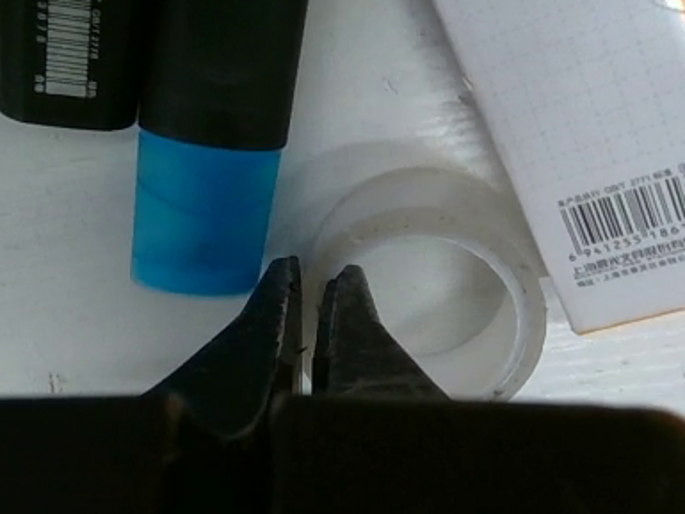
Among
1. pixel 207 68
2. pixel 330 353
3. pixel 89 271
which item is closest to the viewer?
pixel 330 353

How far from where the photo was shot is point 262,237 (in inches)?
5.54

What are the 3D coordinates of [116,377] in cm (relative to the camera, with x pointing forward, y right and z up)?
(16.8, -5.3, -2.8)

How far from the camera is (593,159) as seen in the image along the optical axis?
0.121 meters

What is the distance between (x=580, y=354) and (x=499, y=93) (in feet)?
0.244

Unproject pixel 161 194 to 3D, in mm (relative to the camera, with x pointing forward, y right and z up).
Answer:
(131, -34, 12)

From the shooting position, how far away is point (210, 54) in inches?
4.57

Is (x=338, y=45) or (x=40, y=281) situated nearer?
(x=338, y=45)

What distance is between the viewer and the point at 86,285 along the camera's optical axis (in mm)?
156

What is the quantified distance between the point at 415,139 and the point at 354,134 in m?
0.012

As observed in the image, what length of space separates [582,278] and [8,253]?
120mm

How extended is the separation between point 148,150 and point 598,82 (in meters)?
0.080

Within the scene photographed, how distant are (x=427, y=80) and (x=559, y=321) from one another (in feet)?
0.212

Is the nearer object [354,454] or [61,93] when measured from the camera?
[354,454]

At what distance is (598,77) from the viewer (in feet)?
0.372

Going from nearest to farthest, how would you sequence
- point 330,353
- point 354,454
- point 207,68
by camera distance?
1. point 354,454
2. point 330,353
3. point 207,68

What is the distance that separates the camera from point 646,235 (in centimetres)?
12.6

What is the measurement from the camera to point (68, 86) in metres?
0.117

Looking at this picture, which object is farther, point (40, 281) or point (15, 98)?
point (40, 281)

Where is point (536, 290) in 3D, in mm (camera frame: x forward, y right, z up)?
(152, 42, -7)

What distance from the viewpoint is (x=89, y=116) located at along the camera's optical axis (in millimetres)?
121

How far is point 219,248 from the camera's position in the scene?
0.444 ft
